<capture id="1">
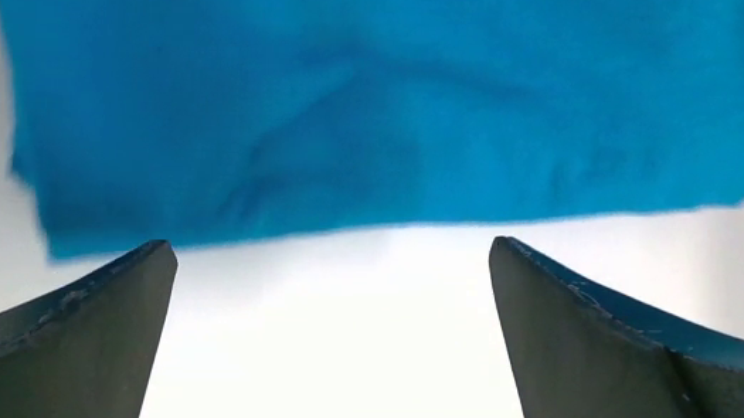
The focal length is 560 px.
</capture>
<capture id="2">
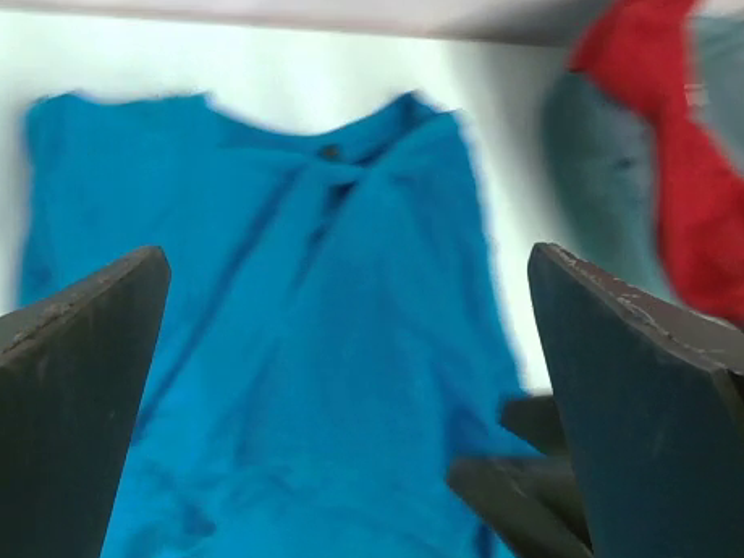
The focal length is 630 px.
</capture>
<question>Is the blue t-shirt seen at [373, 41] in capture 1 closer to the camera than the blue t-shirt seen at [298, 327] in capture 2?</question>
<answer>Yes.</answer>
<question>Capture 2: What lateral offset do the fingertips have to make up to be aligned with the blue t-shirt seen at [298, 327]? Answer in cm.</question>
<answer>Left 2.6 cm.</answer>
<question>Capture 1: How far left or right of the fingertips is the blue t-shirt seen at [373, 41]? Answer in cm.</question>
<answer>Right 1.5 cm.</answer>
